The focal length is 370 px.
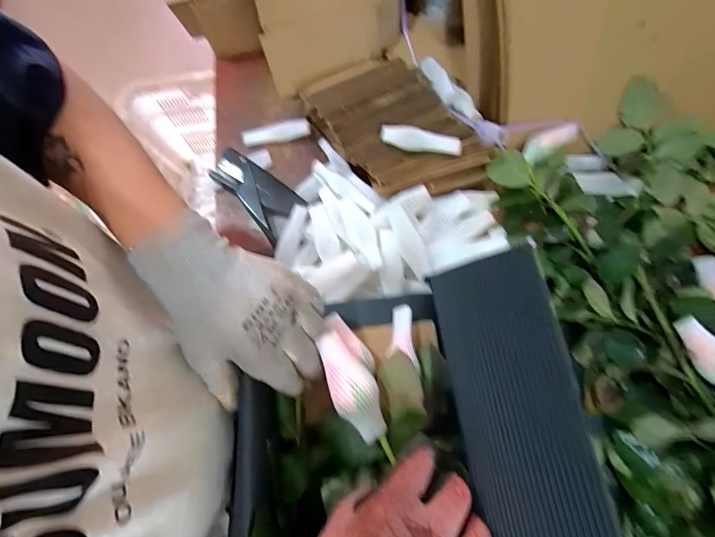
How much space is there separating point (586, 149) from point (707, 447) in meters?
0.347

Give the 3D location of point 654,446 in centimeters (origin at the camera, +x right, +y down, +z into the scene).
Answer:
(29.3, 17.6, 37.0)

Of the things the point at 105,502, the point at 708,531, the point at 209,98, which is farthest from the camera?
the point at 209,98

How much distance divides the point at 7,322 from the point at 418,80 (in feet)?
1.473

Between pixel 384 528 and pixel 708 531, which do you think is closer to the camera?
pixel 384 528

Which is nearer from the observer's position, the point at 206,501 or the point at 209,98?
the point at 206,501

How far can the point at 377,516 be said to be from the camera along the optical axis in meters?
0.205

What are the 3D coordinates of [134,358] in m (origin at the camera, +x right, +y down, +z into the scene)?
(-0.135, 0.055, 0.227)

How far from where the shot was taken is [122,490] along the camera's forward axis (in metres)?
0.198

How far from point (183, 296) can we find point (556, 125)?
1.474 feet

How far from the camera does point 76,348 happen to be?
0.185m

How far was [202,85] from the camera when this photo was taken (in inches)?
45.27

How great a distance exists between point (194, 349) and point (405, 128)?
329 millimetres

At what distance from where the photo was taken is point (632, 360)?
36.1cm

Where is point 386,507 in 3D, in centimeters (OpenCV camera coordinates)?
(1.6, 13.1, 20.5)

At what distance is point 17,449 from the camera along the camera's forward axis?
15.7 cm

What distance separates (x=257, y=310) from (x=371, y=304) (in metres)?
0.140

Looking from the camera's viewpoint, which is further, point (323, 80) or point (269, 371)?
point (323, 80)

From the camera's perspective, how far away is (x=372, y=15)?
511mm

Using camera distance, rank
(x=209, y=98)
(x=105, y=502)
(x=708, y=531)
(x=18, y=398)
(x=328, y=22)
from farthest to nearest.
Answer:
(x=209, y=98) > (x=328, y=22) > (x=708, y=531) > (x=105, y=502) > (x=18, y=398)

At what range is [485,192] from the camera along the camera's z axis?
1.465ft

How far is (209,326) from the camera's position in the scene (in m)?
0.247

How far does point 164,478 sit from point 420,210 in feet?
1.102
